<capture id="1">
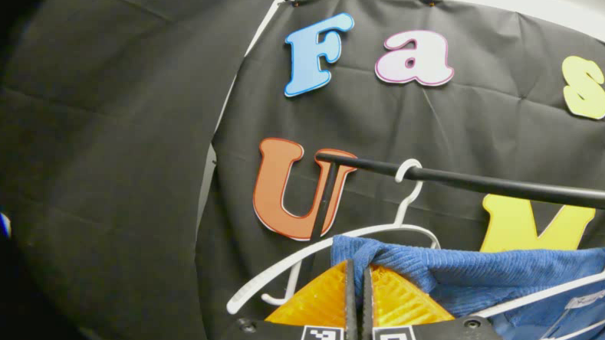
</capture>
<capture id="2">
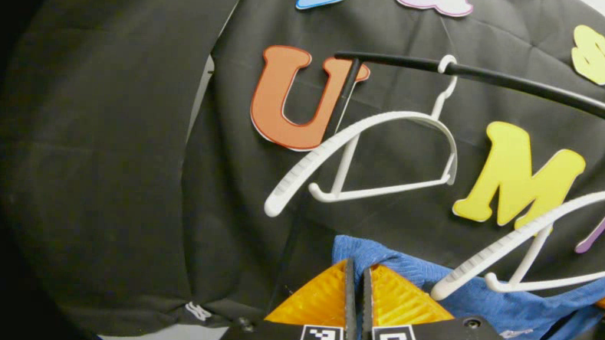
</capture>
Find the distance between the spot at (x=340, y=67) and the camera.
about 21.4 inches
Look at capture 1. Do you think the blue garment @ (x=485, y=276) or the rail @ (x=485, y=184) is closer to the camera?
the blue garment
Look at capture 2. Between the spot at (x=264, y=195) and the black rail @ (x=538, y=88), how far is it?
about 26.2 inches
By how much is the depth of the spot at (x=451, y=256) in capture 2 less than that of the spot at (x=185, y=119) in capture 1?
5.0 inches
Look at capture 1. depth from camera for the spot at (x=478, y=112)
about 17.7 inches
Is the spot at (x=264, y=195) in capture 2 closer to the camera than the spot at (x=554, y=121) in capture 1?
no
